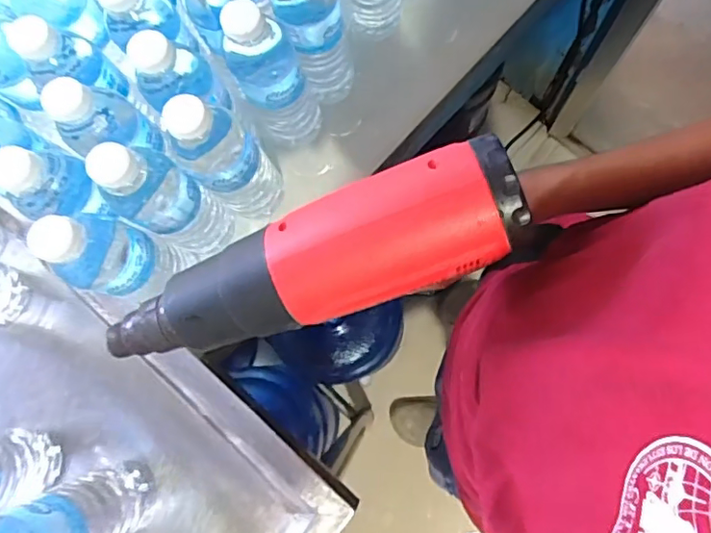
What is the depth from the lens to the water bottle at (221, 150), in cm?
50.7
